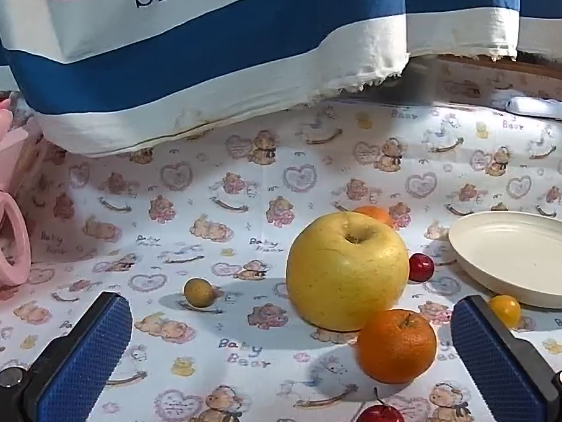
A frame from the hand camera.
- Camera-wise, the large yellow apple at (346, 263) or the cream plate at (546, 263), which is closer?
- It's the large yellow apple.
- Tell me if the large yellow apple at (346, 263) would slide into a 1 inch opening without touching the sides. True or false?
- false
- i need the depth for the mandarin at (395, 344)
(Unit: inches)
- The mandarin at (395, 344) sits about 7.7 inches away.
